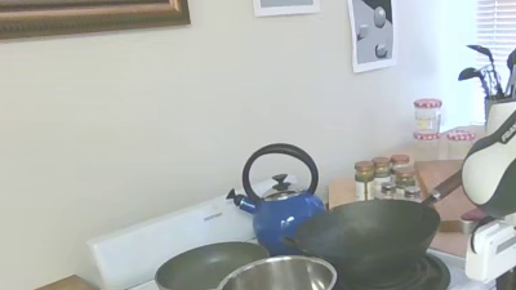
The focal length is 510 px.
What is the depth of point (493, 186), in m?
0.598
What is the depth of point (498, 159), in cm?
58.7
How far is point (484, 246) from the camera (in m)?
0.714
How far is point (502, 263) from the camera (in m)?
0.748
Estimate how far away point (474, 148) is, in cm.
63.1
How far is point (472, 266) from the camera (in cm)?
73.2
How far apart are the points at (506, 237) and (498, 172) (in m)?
0.184
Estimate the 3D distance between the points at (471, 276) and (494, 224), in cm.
8.2
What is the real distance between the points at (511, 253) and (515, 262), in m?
0.022
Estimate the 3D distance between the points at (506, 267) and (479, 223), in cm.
9.5
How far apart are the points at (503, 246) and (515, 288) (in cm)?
9.8
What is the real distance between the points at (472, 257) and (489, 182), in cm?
16.3
